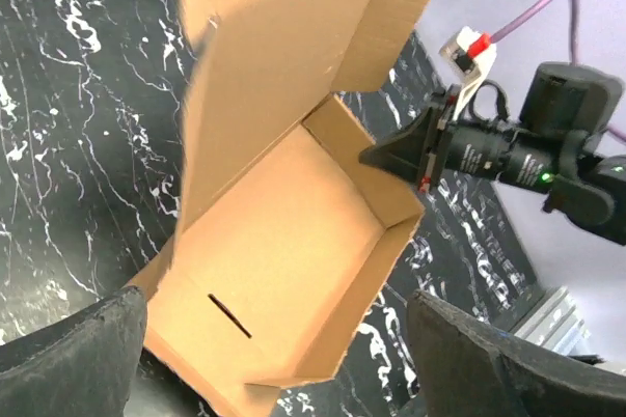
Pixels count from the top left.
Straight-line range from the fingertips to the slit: 30.9 cm.
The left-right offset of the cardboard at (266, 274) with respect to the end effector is 1.4 cm to the left.
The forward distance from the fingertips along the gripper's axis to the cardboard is 20.3 cm.
